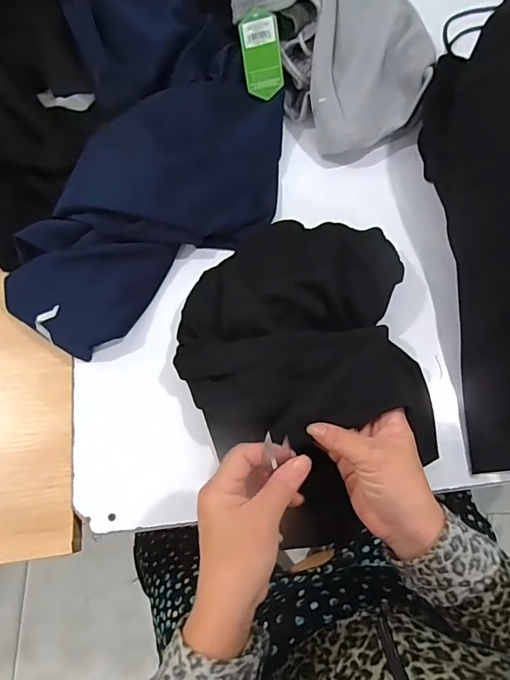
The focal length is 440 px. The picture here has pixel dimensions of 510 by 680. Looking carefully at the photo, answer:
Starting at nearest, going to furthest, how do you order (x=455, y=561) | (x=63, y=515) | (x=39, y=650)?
(x=455, y=561) → (x=63, y=515) → (x=39, y=650)

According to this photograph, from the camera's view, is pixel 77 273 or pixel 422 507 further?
pixel 77 273

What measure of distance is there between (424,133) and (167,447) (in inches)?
19.36

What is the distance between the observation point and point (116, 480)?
0.46m

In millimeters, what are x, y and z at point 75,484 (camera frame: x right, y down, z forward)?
(-190, 154, 459)

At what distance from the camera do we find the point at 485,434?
477 mm

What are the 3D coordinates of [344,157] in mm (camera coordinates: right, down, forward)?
(118, -240, 595)

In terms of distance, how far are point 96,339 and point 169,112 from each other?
28.1cm

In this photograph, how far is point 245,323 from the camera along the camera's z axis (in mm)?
462

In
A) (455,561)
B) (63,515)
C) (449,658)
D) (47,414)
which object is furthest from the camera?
(47,414)

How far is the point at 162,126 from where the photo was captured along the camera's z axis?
53.1cm

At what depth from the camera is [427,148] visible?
0.55m

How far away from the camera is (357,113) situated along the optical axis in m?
0.58

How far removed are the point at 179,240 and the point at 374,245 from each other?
0.23 m

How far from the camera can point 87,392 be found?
1.626ft

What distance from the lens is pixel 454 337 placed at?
50.2cm

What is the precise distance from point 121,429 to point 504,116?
51.9cm

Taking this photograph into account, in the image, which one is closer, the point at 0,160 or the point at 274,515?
the point at 274,515

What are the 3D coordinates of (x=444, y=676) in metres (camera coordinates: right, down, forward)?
(0.112, 0.199, 0.247)

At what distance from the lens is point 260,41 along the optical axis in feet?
1.90

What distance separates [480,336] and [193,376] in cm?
31.6

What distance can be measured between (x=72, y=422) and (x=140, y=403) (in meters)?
0.08
